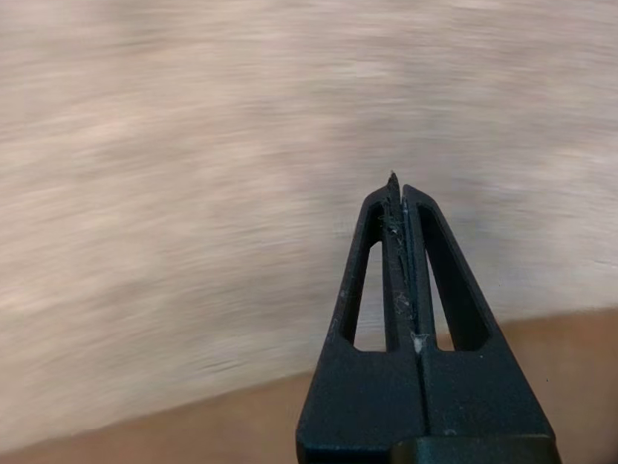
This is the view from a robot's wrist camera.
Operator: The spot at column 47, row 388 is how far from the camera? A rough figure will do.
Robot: About 40 cm
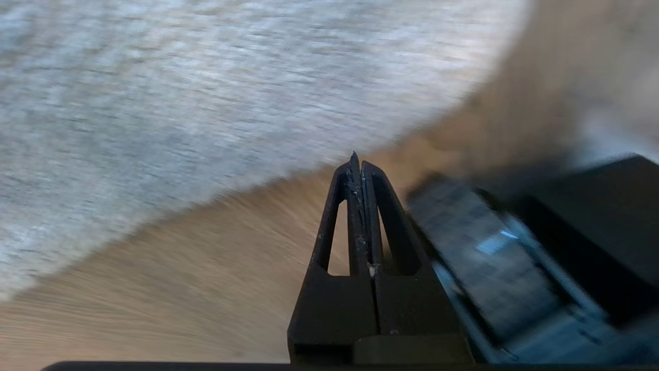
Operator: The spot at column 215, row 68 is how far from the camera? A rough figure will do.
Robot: About 16 cm
